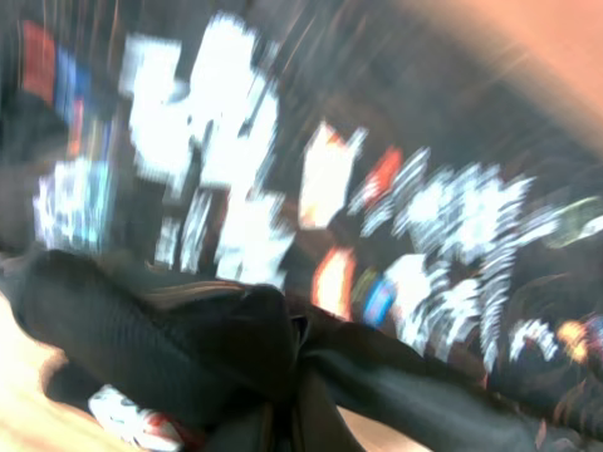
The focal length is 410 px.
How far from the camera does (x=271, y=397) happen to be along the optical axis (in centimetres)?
7.3

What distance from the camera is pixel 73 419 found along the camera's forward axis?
0.27 metres

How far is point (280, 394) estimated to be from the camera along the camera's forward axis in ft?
0.24

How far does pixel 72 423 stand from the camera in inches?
10.51

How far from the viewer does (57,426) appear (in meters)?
0.26

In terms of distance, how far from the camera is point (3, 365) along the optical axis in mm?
246
